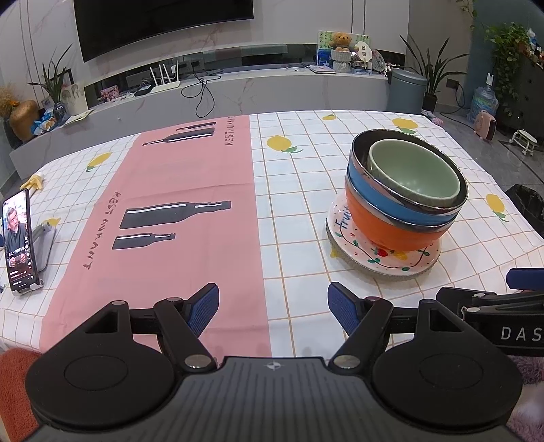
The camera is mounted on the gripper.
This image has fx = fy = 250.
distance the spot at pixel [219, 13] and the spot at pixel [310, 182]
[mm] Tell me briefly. ~1490 millimetres
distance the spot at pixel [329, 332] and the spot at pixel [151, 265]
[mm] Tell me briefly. ~219 millimetres
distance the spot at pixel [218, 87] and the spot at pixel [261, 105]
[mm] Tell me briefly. ~300 millimetres
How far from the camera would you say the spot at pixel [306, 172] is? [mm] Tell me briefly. Looks like 405 millimetres.
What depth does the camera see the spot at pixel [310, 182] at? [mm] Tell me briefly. Somewhere near 387 millimetres.
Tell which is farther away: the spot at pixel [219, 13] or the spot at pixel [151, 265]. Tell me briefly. the spot at pixel [219, 13]
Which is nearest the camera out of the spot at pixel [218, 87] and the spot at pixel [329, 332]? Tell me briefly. The spot at pixel [329, 332].
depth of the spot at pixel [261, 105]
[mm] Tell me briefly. Maybe 1479 millimetres.
